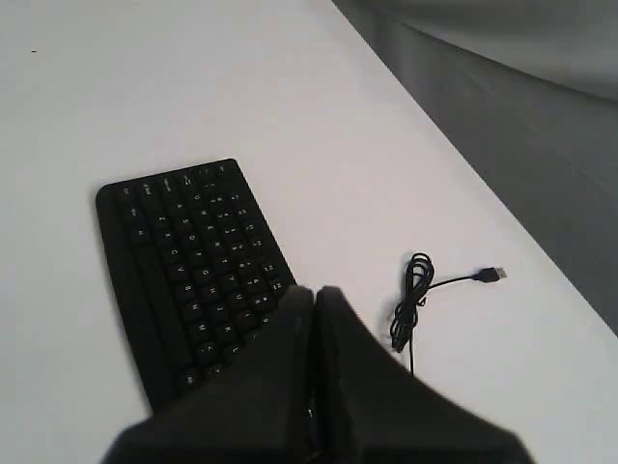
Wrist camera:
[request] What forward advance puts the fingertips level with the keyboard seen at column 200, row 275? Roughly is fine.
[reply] 0.27 m
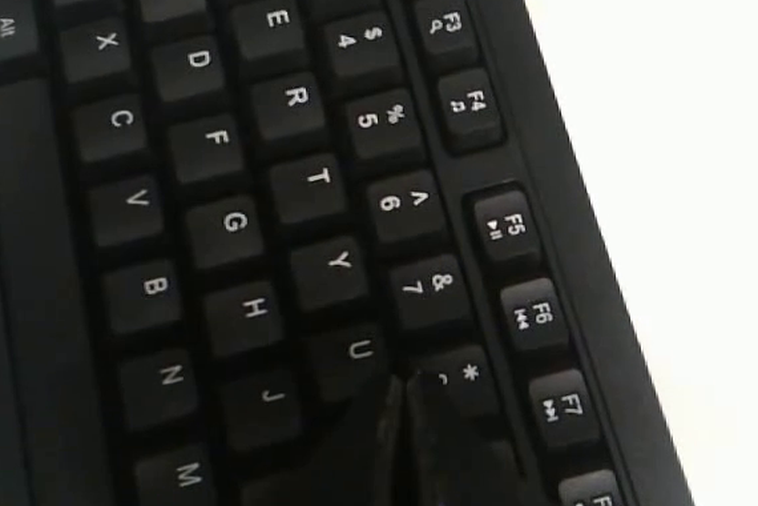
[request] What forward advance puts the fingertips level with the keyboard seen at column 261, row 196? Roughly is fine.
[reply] 0.03 m
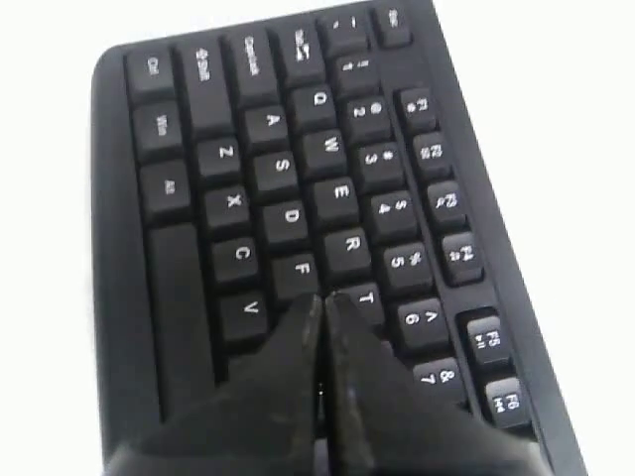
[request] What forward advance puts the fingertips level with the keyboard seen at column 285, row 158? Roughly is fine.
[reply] 0.07 m
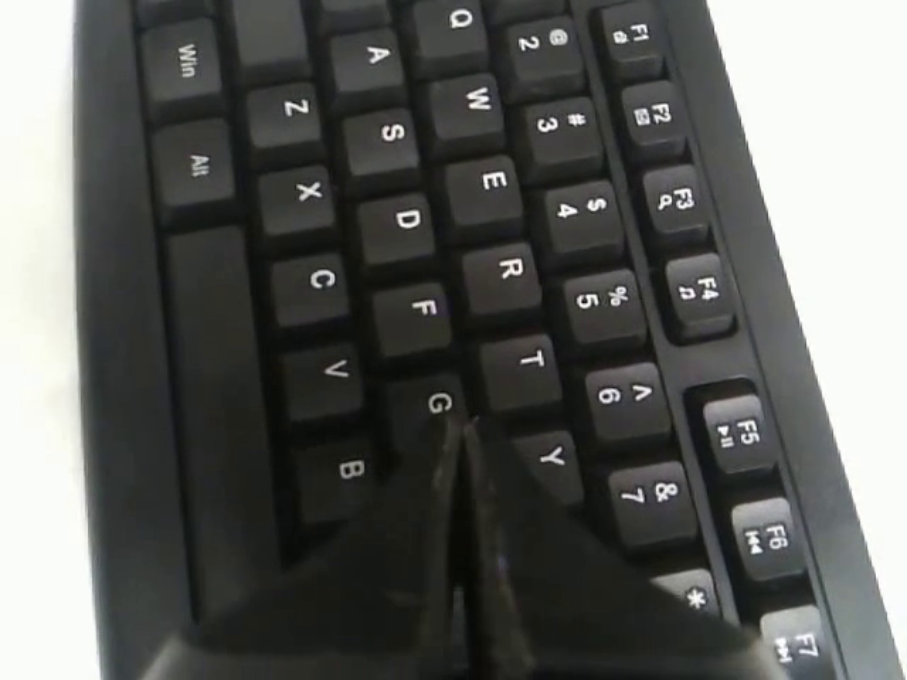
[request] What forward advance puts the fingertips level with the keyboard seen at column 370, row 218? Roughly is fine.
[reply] 0.04 m
